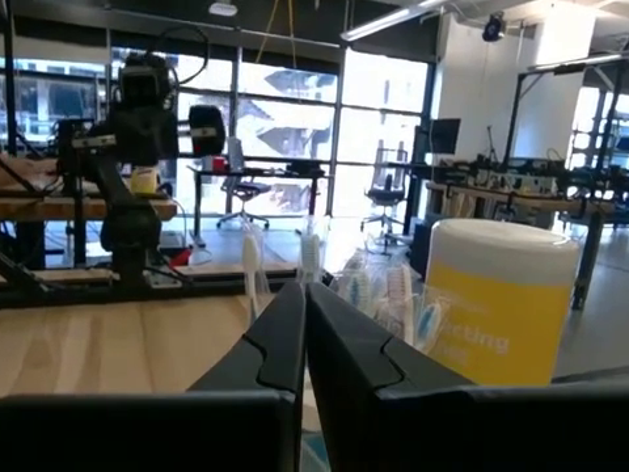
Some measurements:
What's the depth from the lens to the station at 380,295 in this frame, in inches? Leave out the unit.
12.0
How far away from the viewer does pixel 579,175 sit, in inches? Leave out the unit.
131.8
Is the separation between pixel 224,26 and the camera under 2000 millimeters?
No
